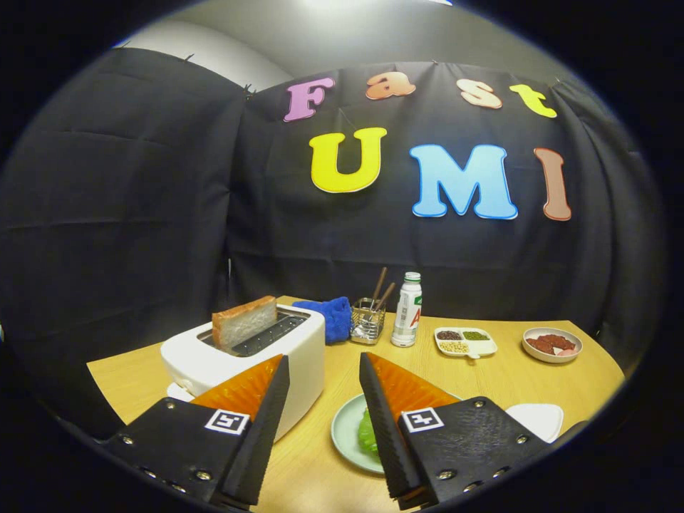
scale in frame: No.
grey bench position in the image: Can't see any grey bench.
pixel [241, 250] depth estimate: 101.3 cm.
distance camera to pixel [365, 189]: 78.9 cm.
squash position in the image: Squash not found.
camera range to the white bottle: 50.5 cm.
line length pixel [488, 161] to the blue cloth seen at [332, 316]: 75.9 cm.
